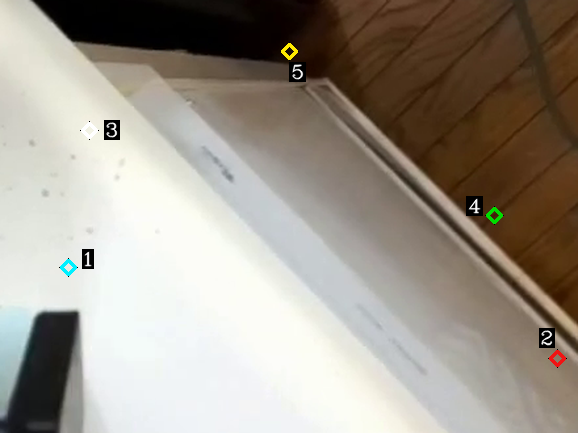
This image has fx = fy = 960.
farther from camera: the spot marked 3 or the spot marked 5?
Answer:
The spot marked 5.
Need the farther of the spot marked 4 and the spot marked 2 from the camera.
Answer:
The spot marked 4 is further away.
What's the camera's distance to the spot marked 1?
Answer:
Somewhere near 40.1cm.
